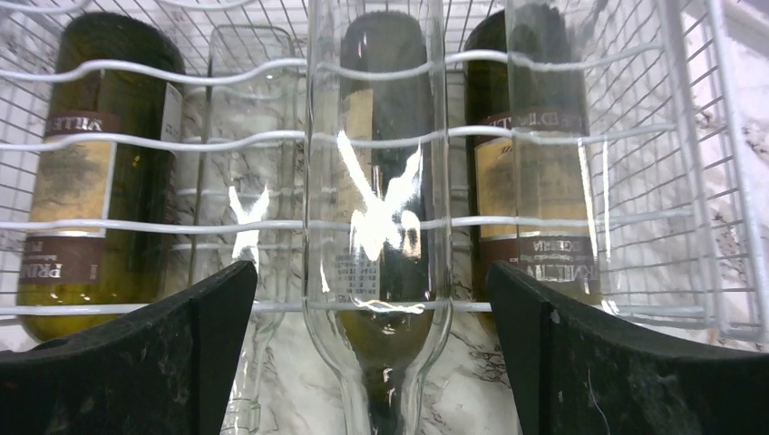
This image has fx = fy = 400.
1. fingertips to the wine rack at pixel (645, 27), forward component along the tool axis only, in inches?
Around 4.3 inches.
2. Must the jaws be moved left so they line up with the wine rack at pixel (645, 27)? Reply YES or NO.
NO.
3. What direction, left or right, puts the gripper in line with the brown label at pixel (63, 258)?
Left.
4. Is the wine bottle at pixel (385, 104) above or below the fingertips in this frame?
Above.
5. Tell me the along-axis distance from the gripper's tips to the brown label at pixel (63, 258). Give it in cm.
Around 4.0 centimeters.
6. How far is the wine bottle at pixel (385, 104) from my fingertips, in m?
Around 0.101 meters.
